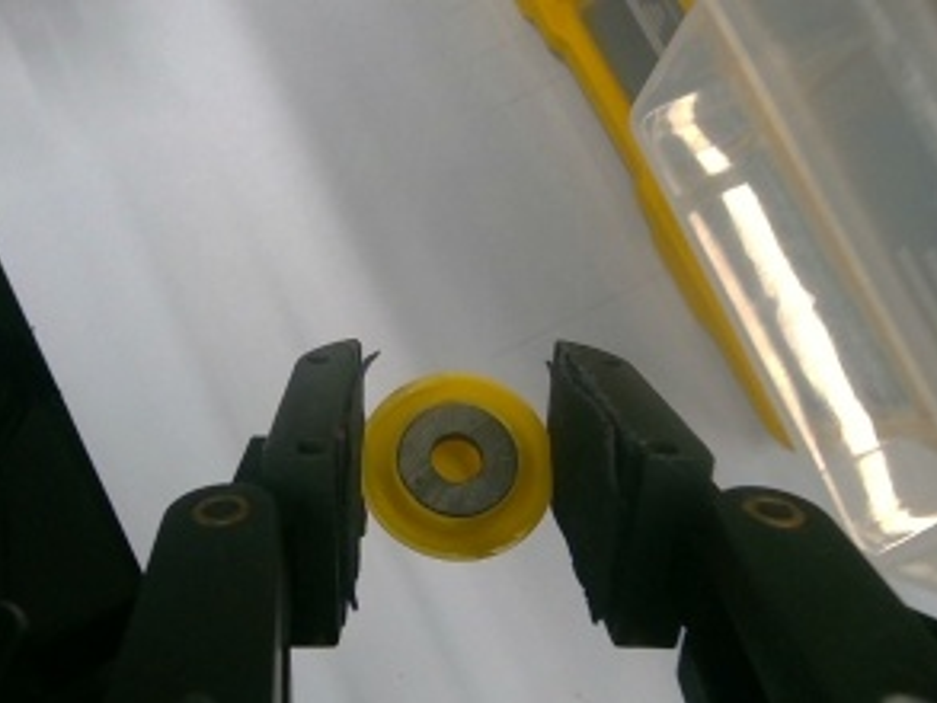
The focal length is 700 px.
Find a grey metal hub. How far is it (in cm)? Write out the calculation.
Position in the image: (452, 423)
Edge pixels: (408, 435), (511, 486)
Apparent span = √((511 − 408)² + (486 − 435)²) = 115 px
Physical span ≈ 1.5 cm
Distance from the camera = focal length × physical span ÷ apparent span = 700 × 1.5 ÷ 115 = 9.1 cm
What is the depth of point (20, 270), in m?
0.368
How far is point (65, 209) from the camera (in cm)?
37.0
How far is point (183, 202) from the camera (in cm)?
37.1
